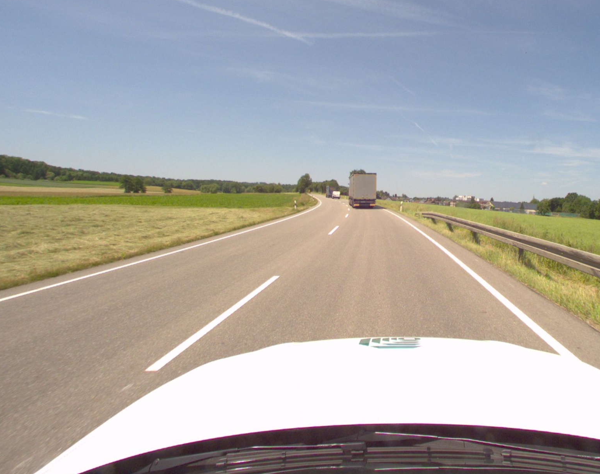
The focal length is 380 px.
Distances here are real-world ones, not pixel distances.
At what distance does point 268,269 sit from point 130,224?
79.2 ft

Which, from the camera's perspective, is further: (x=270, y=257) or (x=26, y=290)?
(x=270, y=257)

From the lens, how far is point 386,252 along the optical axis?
9.97 metres

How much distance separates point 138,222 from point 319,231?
20.1 meters

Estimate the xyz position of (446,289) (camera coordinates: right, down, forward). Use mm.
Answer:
(2383, 861, 5846)

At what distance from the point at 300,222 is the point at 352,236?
9000mm

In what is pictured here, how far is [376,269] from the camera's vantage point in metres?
7.77

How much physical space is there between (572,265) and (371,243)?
712cm

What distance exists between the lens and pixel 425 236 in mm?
13338

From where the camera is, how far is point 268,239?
14.3m

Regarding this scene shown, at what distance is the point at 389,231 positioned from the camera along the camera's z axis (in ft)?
52.1

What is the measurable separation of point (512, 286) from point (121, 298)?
6.18 metres

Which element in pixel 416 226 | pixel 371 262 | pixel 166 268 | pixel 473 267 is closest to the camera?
pixel 473 267

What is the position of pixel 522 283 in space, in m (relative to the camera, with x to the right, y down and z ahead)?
(3.72, 0.81, 5.78)

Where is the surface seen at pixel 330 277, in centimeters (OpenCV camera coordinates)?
(64, 76, 740)

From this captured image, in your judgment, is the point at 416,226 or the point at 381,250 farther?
the point at 416,226

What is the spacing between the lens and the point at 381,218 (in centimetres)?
2440

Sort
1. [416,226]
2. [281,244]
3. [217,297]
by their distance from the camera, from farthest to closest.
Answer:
[416,226] → [281,244] → [217,297]

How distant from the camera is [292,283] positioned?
275 inches

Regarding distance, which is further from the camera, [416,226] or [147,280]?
[416,226]

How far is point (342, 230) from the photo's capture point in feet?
54.6

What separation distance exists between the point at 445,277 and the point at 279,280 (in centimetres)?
306

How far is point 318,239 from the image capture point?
1380 cm
